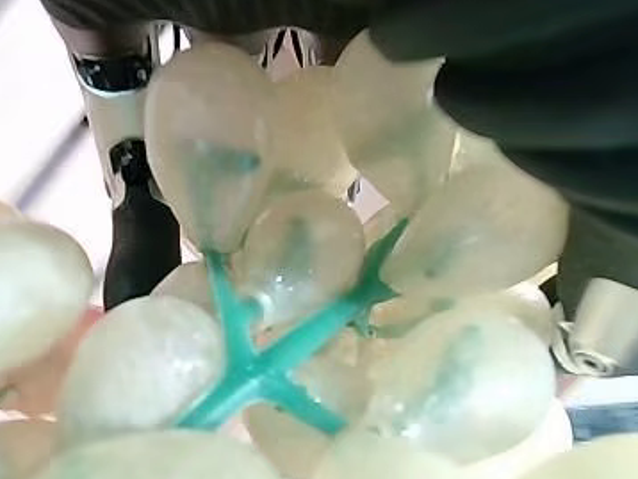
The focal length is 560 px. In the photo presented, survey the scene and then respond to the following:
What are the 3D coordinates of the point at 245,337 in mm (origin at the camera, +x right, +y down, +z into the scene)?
(-11, 15, 80)

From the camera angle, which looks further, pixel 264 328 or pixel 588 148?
pixel 264 328

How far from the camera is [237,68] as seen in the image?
0.082m

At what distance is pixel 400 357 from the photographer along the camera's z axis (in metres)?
0.079

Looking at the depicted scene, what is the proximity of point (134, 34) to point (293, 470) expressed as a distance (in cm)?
7.0

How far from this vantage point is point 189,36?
0.280 ft

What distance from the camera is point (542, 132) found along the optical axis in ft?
0.182

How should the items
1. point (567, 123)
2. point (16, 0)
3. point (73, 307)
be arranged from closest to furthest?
point (567, 123) < point (73, 307) < point (16, 0)

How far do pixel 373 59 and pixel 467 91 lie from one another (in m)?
0.026

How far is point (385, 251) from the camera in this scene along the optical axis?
3.36 inches

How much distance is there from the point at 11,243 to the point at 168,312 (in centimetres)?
2.2

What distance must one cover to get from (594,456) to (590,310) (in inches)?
0.75

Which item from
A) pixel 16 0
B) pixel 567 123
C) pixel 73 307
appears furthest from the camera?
pixel 16 0

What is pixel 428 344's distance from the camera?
0.077 metres

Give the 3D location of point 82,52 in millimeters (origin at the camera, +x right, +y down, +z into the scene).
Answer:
(-41, -32, 100)

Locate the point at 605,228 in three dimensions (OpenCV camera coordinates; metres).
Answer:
(0.031, -0.001, 0.064)

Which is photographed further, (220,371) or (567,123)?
(220,371)

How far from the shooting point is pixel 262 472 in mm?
64

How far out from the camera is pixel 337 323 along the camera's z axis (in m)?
0.083

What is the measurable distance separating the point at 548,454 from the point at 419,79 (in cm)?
5.4

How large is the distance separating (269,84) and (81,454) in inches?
2.26

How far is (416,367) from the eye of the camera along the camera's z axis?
0.076 m

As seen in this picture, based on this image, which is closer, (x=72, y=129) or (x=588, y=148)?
(x=588, y=148)
